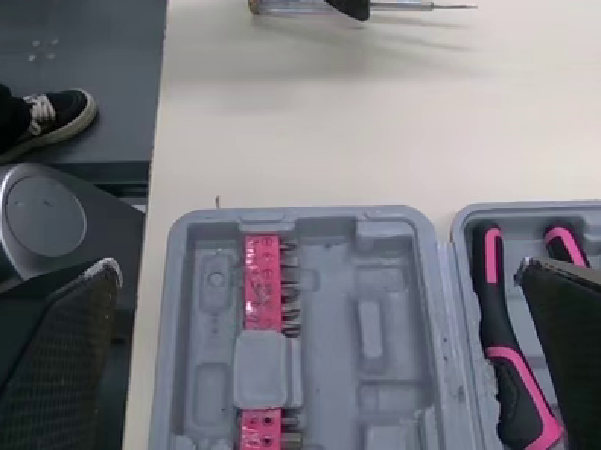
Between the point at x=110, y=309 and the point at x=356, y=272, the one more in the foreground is the point at x=110, y=309.
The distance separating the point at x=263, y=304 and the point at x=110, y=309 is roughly 0.17 meters.
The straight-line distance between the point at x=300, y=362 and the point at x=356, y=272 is 0.05 meters.
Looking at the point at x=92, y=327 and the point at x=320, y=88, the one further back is the point at x=320, y=88.
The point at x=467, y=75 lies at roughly 0.33 meters from the camera.
